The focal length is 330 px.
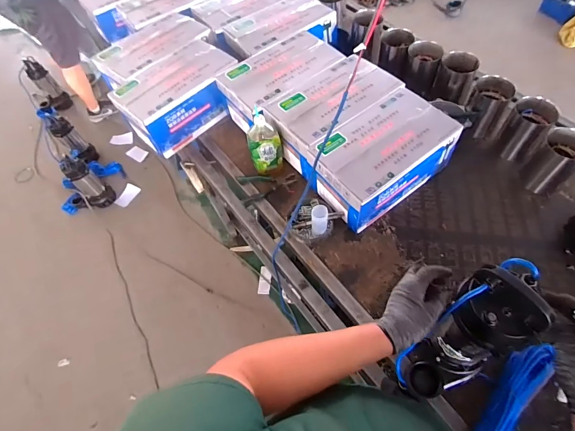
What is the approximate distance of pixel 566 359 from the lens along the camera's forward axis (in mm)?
436

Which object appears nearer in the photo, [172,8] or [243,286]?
[172,8]

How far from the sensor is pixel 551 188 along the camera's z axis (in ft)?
3.186

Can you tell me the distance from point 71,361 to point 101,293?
34.4 cm

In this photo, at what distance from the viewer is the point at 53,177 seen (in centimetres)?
228.0

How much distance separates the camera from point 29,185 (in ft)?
7.355

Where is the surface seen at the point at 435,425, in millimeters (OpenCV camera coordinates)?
(214, 304, 466)

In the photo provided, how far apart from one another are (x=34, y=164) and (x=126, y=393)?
169.7 centimetres

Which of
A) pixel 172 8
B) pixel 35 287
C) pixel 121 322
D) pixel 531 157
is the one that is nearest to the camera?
pixel 531 157

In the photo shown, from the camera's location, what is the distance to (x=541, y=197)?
989mm

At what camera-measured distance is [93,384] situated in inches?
62.67

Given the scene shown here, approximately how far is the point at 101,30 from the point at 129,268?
1205 millimetres

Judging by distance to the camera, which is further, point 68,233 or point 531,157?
point 68,233

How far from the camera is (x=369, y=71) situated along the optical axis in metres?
1.110

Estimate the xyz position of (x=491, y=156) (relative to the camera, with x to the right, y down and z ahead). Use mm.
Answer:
(695, -201, 1090)

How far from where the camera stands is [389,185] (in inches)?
33.88

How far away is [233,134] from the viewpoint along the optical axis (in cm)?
126.5

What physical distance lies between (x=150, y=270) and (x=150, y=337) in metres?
0.386

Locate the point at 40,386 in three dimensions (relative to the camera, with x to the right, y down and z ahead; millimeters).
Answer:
(-1142, 795, 1596)

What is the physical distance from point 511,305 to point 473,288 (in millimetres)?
66

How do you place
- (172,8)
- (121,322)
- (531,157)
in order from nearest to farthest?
1. (531,157)
2. (172,8)
3. (121,322)

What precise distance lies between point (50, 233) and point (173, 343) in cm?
108.1

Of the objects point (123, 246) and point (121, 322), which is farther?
point (123, 246)
